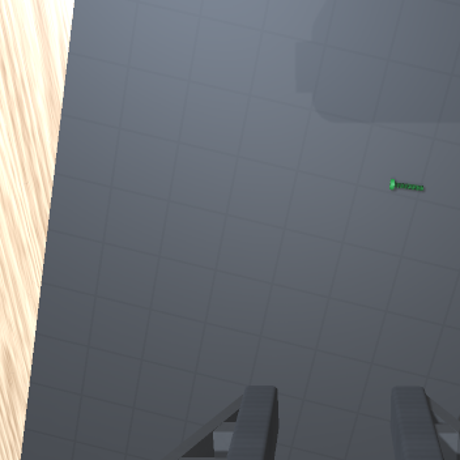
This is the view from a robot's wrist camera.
the bolt @ (405, 186) horizontal side vs hand ... right
end effector to the point at (84, 353) axial (m) ... 0.293
lateral gap from the jaws to the point at (115, 175) (m; count right as positive) ... -0.155
the point at (84, 353) lateral position vs fingertips (m; count right as positive) ... -0.191
the bolt @ (405, 186) approach depth from the jaw tips (m) ... 0.284
